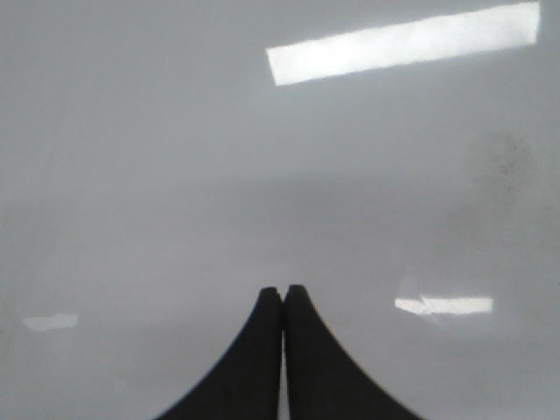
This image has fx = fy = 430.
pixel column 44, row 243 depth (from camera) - 22.0 centimetres.
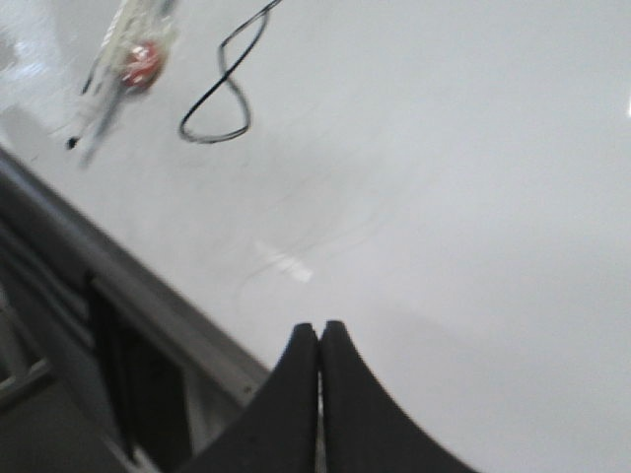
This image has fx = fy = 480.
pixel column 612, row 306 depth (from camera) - 15.7 centimetres.
